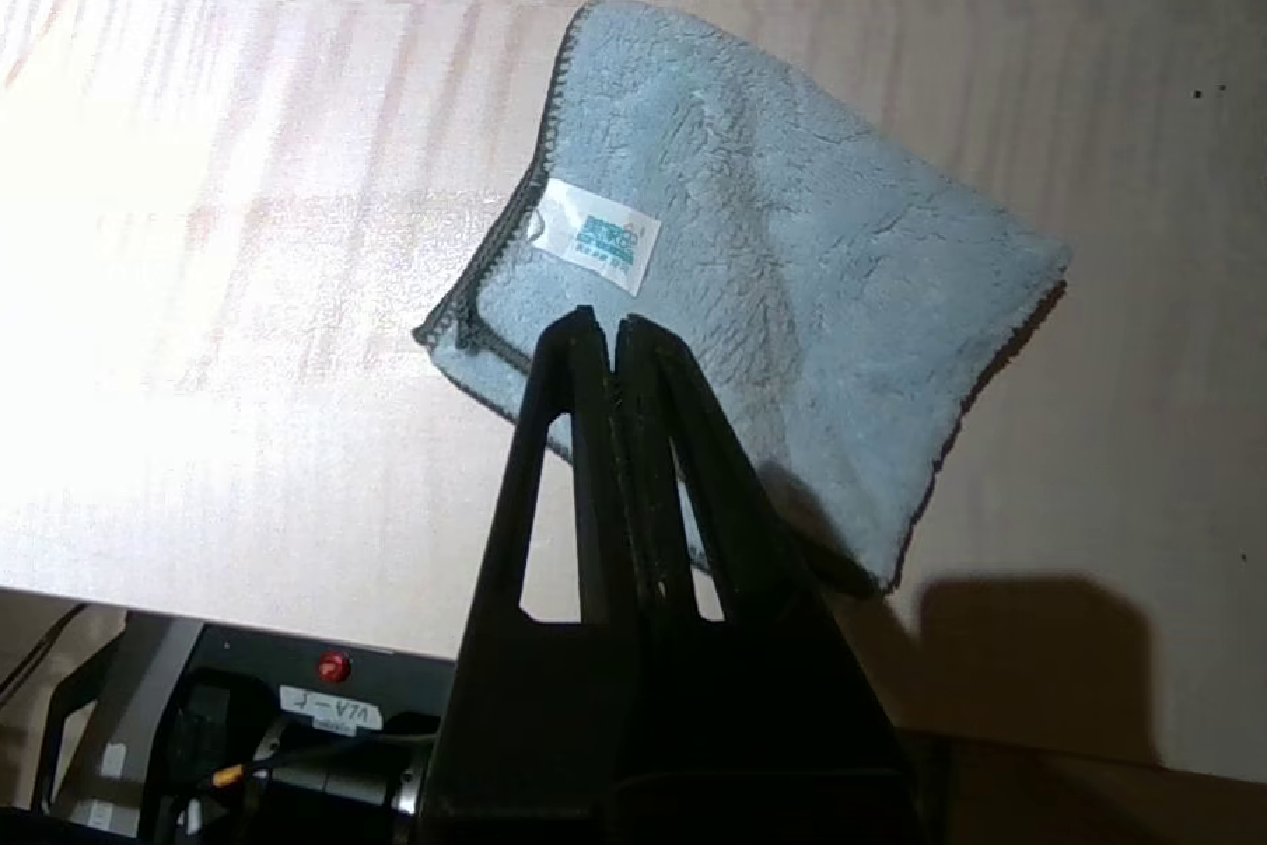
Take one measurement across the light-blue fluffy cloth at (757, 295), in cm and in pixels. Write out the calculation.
True size ≈ 13.1 cm
Edges: (524, 177), (964, 400)
Apparent size = √((964 − 524)² + (400 − 177)²) = 493 px
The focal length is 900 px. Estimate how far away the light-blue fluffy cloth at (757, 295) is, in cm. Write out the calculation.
Distance from the camera = focal length × true size ÷ apparent size = 900 × 13.1 ÷ 493 = 23.9 cm
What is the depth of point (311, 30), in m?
0.30
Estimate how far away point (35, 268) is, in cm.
30.9
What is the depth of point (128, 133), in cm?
30.8
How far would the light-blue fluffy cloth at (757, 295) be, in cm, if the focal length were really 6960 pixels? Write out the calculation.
Distance from the camera = focal length × true size ÷ apparent size = 6960 × 13.1 ÷ 493 = 184.9 cm
